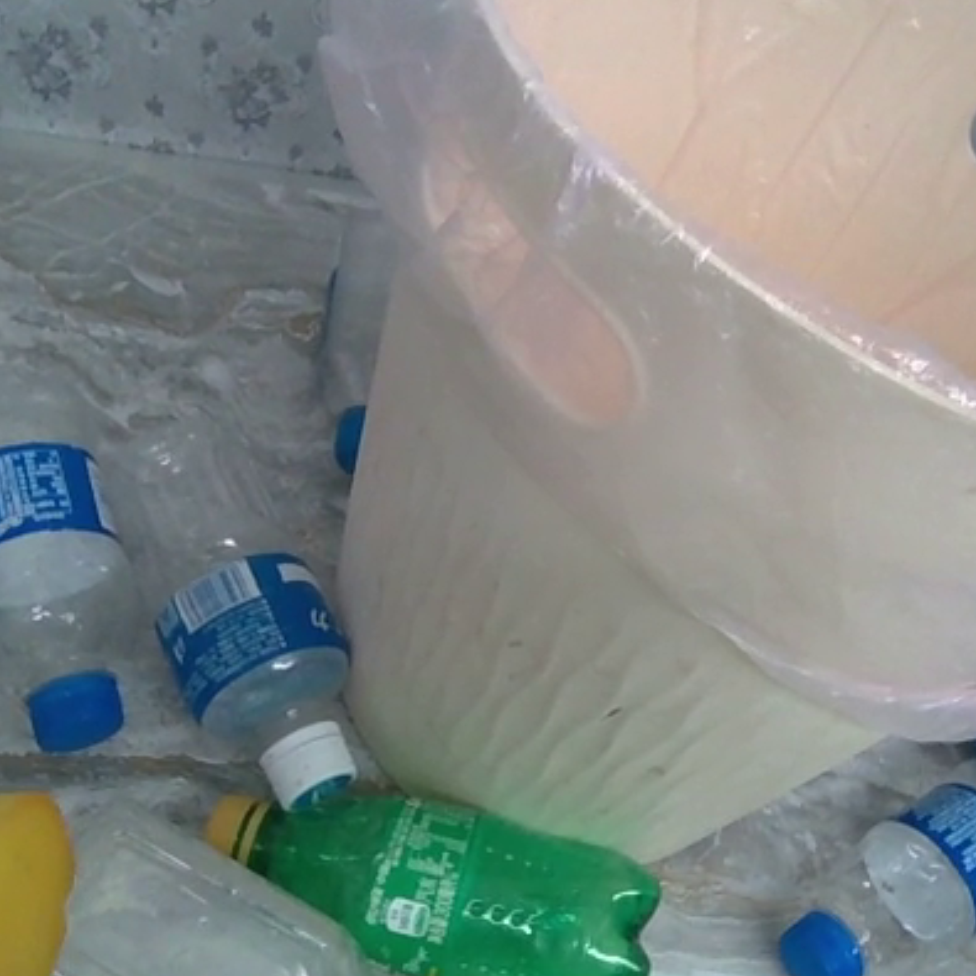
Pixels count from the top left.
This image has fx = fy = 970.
Gripper-frame vertical error to the bottle at (465, 900)? Answer in cm.
=> down 19.4
How much does the wrist need to advance for the fingertips to be even with the bin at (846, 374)? Answer in cm. Number only.
=> 8.9
The bin is on the left or the right of the end effector?
=> right
Should the hand be moved left or right to match up with the bottle at (465, 900)?
=> left
As seen by the hand camera, should the hand move up or down to line up on the bin?
=> up
Guess how far the bottle at (465, 900) is from the lens. Answer in cm. Number only.
=> 32.2
